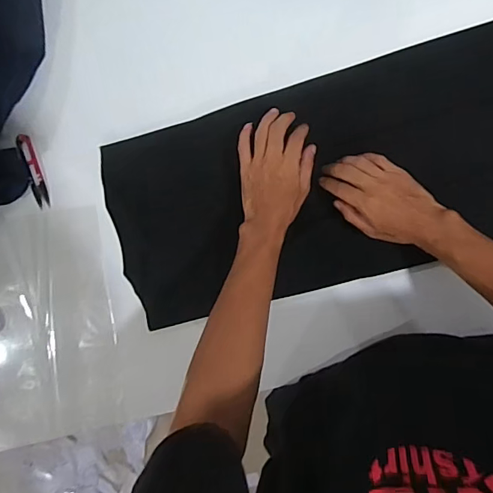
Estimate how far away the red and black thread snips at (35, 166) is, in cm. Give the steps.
Endpoints: (21, 133), (46, 206)
True size ≈ 12.1 cm
Size in pixels = √((46 - 21)² + (206 - 133)²) = 77 px
Focal length ≈ 440 px
Distance from the camera = focal length · true size / size in pixels = 440 · 12.1 / 77 = 69.1 cm
